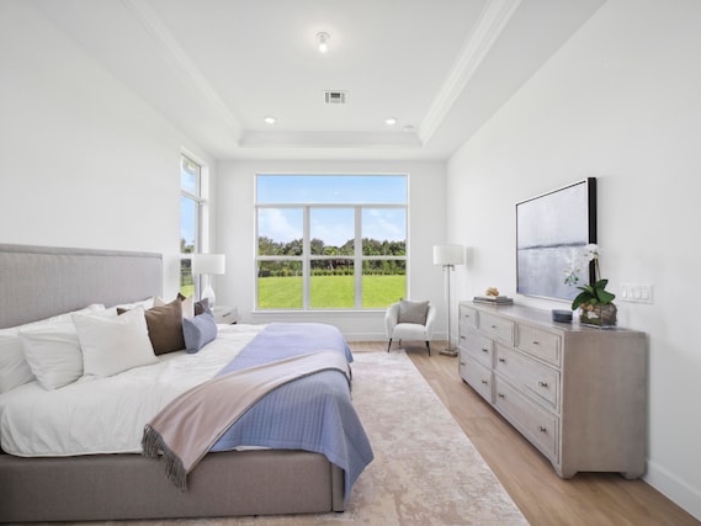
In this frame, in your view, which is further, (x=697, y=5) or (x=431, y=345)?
(x=431, y=345)

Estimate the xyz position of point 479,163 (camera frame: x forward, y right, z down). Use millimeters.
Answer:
(4268, 1596, -1230)

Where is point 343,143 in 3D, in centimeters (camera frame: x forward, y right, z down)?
(487, -10, -168)

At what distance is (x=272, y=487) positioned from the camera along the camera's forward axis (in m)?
1.72

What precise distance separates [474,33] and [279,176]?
12.0ft

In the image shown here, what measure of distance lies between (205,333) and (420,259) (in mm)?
3761

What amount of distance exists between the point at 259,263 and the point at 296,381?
4.07 metres

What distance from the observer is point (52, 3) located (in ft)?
7.35

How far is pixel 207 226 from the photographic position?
5.27 m

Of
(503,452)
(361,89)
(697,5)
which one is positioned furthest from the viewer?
(361,89)

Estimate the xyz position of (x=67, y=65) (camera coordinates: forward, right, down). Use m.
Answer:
(2.53, -2.06, -1.43)

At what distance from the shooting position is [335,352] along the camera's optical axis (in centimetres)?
253

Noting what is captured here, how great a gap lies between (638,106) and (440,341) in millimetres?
4097

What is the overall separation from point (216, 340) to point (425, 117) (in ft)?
11.7

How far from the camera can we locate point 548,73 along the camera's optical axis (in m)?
2.82

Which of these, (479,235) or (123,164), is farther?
(479,235)

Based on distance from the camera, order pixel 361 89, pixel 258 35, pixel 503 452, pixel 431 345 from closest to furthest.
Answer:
pixel 503 452 → pixel 258 35 → pixel 361 89 → pixel 431 345

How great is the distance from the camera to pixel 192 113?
12.6ft

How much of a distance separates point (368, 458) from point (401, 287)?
4.08 metres

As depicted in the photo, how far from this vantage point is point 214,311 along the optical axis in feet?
13.8

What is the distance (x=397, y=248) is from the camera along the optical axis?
5.77 m

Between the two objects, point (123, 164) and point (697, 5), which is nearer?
point (697, 5)

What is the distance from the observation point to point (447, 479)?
6.63 feet
